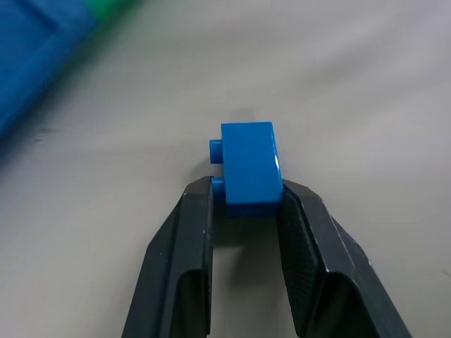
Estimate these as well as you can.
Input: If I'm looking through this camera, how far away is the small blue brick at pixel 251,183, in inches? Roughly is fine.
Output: I'd say 3 in.
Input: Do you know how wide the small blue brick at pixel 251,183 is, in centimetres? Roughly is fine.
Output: 2 cm, roughly.
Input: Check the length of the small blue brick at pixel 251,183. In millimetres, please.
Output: It measures roughly 30 mm.
